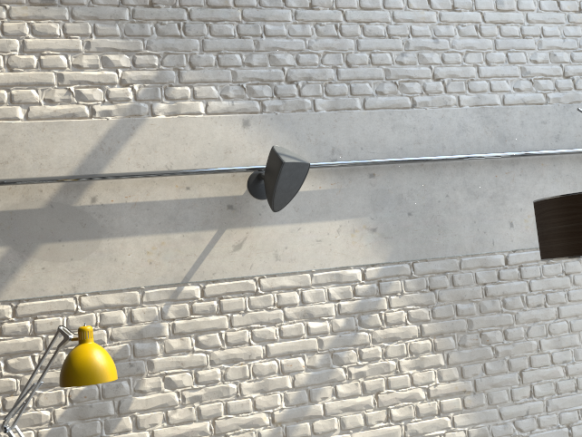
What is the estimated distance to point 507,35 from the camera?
14.3 ft

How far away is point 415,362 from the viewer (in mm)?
4011

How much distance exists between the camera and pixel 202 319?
146 inches

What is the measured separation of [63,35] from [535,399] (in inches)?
116

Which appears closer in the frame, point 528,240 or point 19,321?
point 19,321

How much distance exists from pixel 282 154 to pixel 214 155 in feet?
1.27

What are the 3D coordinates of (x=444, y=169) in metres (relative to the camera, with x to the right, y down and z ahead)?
(0.80, -0.26, 4.16)

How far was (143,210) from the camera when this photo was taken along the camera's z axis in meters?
3.69

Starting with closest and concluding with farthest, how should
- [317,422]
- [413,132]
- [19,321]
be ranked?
[19,321] → [317,422] → [413,132]

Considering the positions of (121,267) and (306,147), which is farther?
(306,147)

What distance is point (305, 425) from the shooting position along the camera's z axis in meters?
3.81

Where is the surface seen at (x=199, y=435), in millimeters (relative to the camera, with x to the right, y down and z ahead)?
(-409, 975, 3665)

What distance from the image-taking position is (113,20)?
3.74 m

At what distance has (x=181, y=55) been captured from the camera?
381 centimetres

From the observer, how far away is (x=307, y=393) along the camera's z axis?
384 centimetres

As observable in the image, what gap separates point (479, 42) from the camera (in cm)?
430

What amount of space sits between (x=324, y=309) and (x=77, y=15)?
5.90 feet

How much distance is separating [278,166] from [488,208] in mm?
1289

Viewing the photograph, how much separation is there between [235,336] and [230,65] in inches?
51.0

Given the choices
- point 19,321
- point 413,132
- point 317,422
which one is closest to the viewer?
point 19,321

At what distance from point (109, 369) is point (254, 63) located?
1.72m

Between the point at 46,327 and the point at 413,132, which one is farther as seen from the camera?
the point at 413,132

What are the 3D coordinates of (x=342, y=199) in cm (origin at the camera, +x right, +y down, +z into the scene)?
(25, -9, 397)
